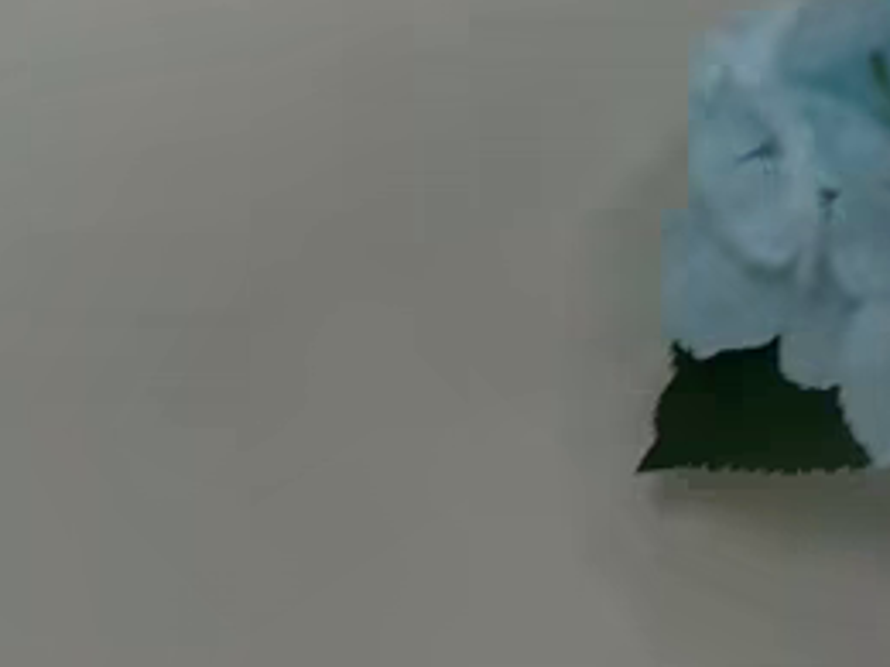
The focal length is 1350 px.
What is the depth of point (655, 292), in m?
0.351
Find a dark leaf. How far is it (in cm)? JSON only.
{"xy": [730, 408], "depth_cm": 31.7}
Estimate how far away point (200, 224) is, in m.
0.335
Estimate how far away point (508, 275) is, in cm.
34.5
